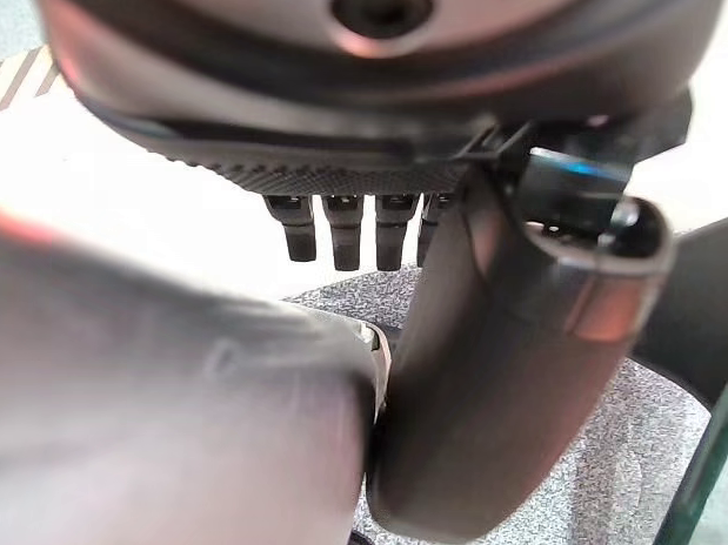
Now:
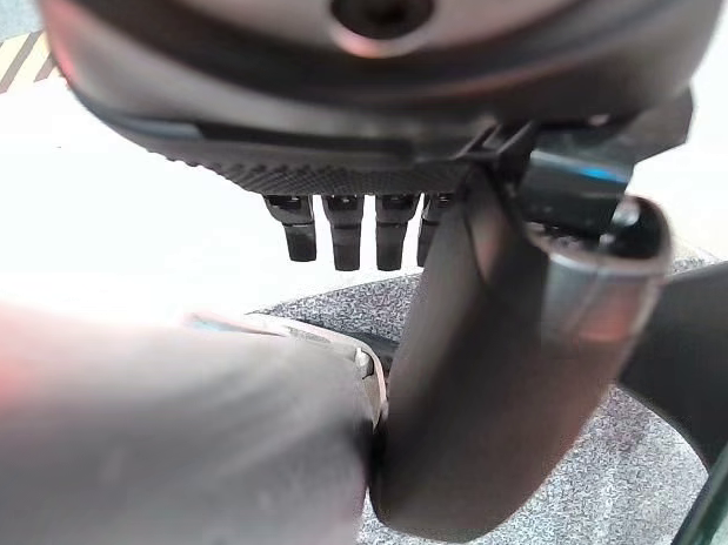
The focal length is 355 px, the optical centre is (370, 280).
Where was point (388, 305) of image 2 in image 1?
[392, 293]
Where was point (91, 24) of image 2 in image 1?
on the gripper
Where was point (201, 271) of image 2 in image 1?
[207, 270]
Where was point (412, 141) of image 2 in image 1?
on the gripper
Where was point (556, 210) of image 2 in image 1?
on the gripper
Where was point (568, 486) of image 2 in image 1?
[583, 463]
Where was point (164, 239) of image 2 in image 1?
[168, 240]
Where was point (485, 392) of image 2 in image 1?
on the gripper
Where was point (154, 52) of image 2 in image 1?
on the gripper
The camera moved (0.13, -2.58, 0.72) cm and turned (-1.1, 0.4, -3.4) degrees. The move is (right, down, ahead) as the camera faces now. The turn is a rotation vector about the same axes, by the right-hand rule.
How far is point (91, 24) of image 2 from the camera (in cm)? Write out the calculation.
Match in image 1: it moves with the camera, so can't triangulate
Estimated depth ≈ 4.5 cm
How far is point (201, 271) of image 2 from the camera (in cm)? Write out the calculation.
Match in image 1: (207, 270)
Lens distortion: small
With the camera's turn undone = (207, 270) rotated by (1.1, -0.4, 3.4) degrees = (205, 253)
Disparity in y = 253 - 271 = -18 px
Pixels from centre = 253 - 280 = -27 px
Depth = (focal length · move down - pixels from centre · move ahead) / disparity = (355 · (-2.58) - (-27) · 0.72) / (-18) = (-915.9 - (-19.44)) / (-18) = -896.46 / (-18) = 49.8 cm
